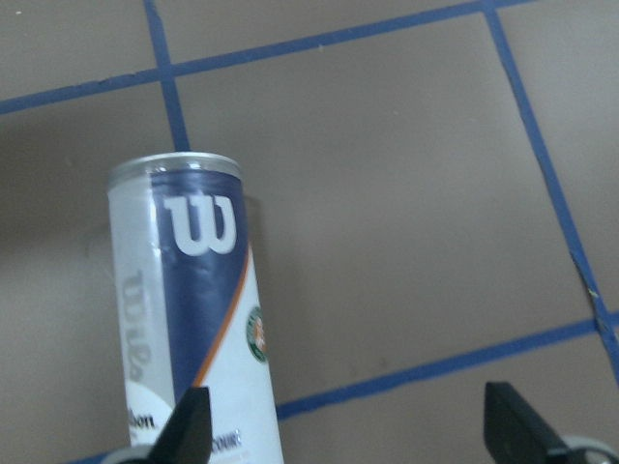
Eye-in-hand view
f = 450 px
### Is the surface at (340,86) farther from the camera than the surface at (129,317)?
Yes.

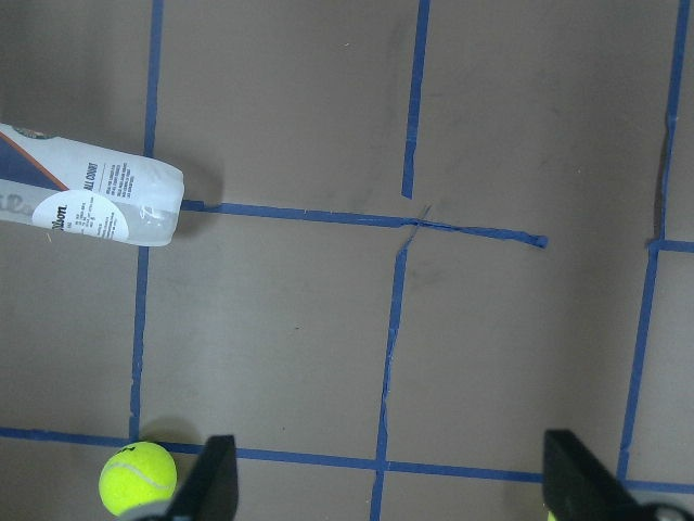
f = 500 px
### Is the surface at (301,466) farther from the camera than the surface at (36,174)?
Yes.

